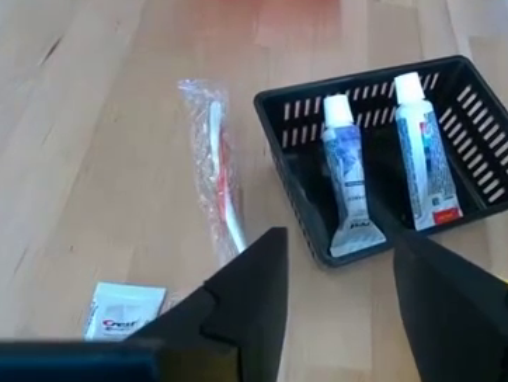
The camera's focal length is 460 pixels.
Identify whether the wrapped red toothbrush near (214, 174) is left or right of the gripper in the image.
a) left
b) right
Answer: a) left
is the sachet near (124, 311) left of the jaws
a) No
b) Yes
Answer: b) Yes
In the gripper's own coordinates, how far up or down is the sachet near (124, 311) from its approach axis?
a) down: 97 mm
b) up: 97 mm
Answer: a) down: 97 mm
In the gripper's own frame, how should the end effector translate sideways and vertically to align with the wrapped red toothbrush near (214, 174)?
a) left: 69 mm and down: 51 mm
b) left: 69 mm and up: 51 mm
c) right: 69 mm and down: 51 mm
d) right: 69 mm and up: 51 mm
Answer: a) left: 69 mm and down: 51 mm
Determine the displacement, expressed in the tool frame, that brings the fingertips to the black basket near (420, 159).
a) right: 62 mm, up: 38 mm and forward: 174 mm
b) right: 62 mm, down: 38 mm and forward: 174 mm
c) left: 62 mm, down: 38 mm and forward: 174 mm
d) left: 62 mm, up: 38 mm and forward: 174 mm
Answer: b) right: 62 mm, down: 38 mm and forward: 174 mm
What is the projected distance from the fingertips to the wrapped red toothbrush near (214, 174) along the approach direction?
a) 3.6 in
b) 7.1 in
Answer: b) 7.1 in
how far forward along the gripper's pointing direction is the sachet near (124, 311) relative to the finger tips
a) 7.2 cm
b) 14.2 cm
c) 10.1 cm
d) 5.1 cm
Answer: c) 10.1 cm
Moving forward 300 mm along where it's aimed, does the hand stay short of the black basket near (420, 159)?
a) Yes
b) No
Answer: b) No
